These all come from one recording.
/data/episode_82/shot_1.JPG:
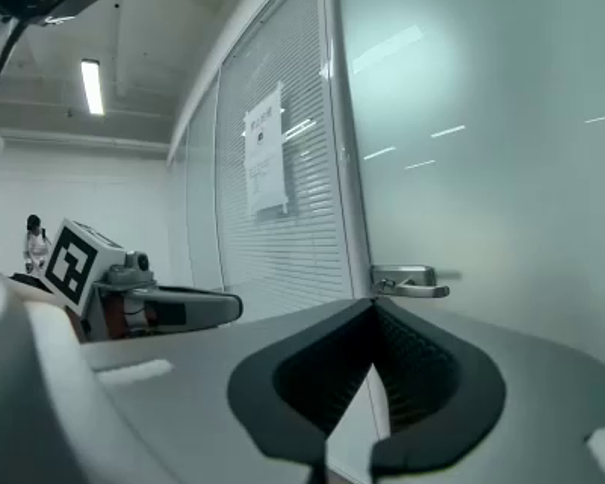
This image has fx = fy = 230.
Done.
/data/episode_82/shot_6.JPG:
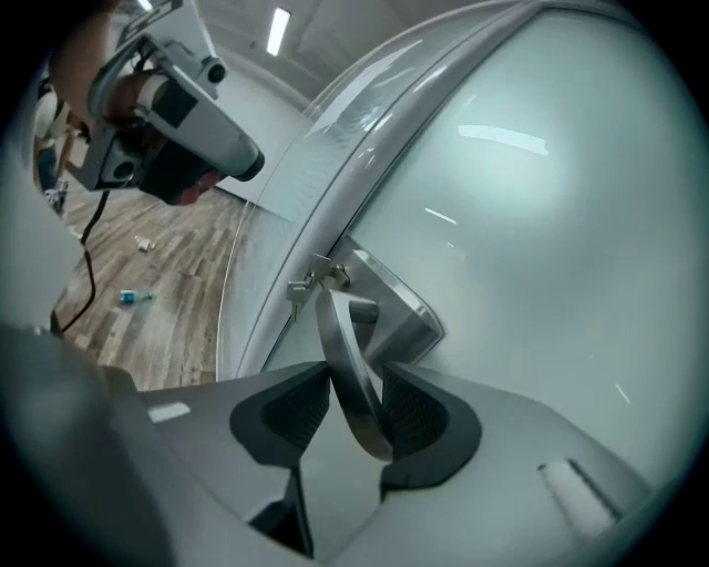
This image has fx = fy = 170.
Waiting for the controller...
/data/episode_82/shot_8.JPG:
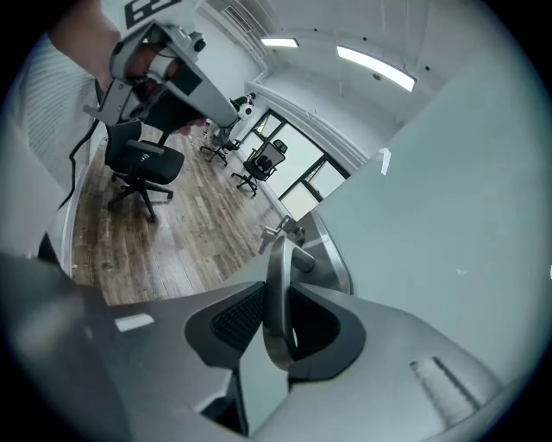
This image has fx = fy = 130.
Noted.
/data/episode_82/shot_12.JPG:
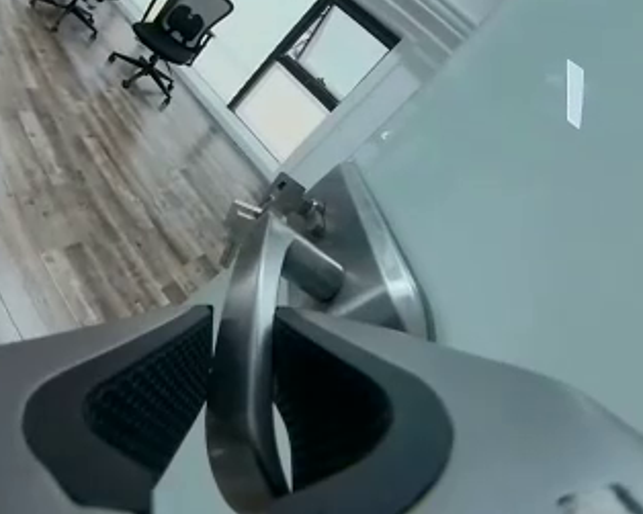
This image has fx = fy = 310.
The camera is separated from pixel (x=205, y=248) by 161.4 centimeters.
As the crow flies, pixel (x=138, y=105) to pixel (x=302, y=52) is 157.7 centimeters.
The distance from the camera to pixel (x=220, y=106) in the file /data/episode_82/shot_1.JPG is 133.0 centimeters.
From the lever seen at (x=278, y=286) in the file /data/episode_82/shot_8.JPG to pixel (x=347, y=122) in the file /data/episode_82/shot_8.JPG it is 310.5 centimeters.
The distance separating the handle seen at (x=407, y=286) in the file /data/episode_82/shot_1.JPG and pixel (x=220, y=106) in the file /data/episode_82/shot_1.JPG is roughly 149.5 centimeters.
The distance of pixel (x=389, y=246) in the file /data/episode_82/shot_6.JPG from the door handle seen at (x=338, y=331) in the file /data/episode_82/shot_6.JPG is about 10.4 centimeters.
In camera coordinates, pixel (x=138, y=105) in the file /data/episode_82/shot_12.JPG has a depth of 175.0 centimeters.
